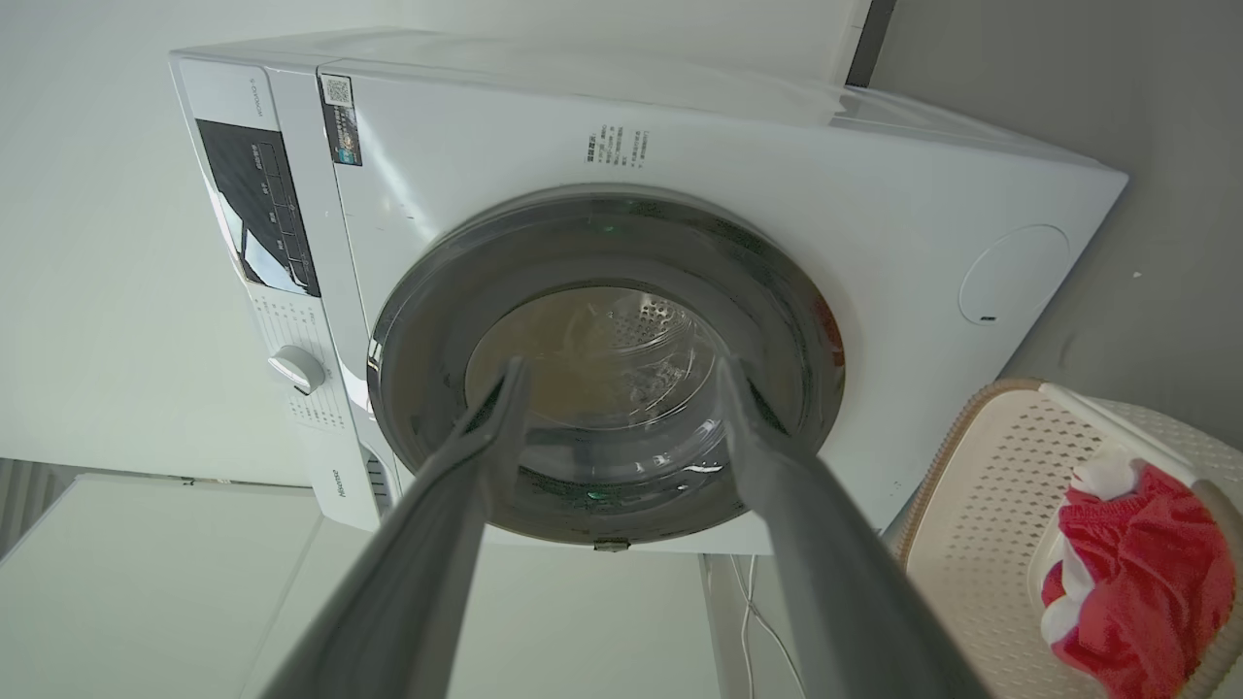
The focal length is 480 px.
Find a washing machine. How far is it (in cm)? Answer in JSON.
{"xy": [619, 215], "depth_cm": 36.5}
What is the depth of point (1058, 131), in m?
0.515
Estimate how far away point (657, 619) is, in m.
1.340
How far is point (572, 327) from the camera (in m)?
0.546
